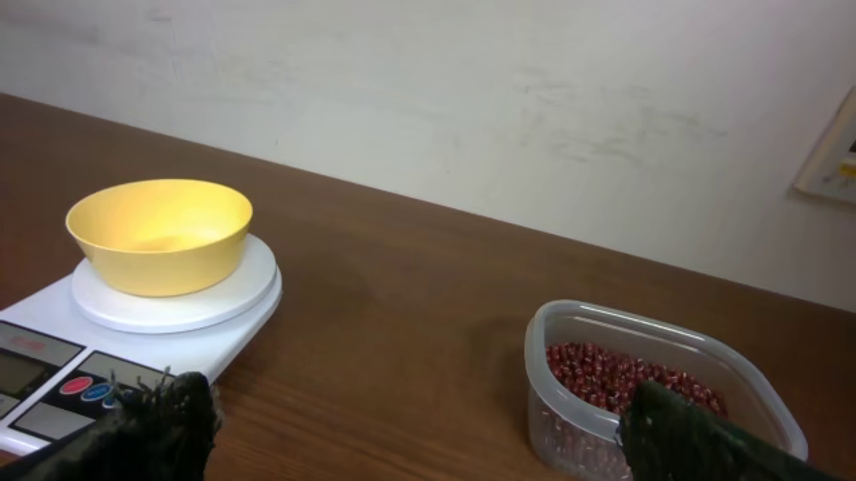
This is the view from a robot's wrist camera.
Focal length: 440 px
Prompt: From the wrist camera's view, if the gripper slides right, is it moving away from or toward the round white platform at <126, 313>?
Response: away from

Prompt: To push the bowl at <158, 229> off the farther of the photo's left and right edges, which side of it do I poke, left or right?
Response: left

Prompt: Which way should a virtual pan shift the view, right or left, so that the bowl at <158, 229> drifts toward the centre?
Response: left

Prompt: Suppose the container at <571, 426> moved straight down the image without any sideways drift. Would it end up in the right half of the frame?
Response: yes

